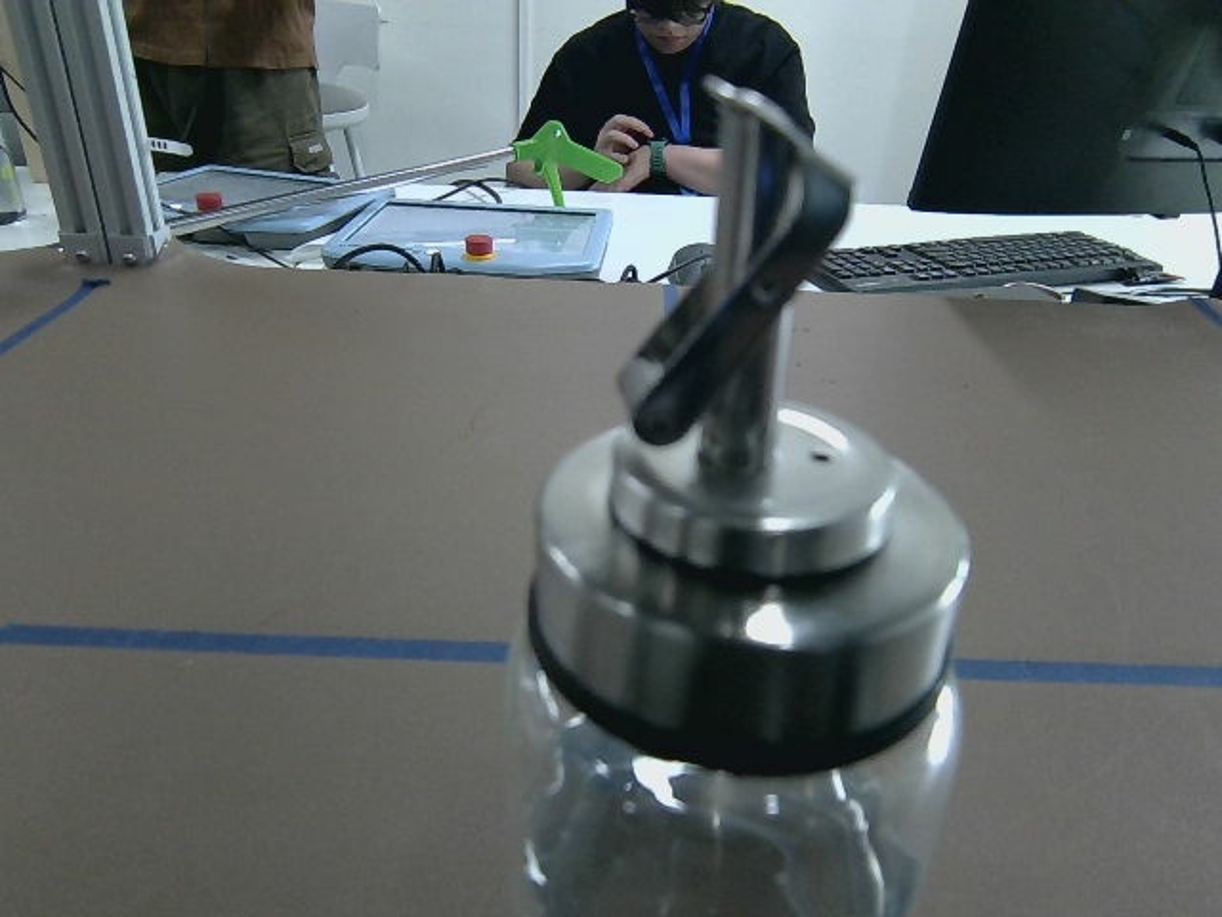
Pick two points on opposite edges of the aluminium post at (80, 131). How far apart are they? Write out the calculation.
Physical size ≈ 6.6 cm
Opposite edges: (41, 140), (144, 118)
Size in the image = √((144 - 41)² + (140 - 118)²) = 105 px
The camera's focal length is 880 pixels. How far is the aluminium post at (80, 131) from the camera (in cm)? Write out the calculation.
Depth = focal length · physical size / size in the image = 880 · 6.6 / 105 = 55.3 cm
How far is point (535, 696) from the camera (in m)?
0.105
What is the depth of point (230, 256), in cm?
95.9
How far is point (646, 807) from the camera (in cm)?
10.0
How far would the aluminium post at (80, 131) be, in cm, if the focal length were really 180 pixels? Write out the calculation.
Depth = focal length · physical size / size in the image = 180 · 6.6 / 105 = 11.3 cm
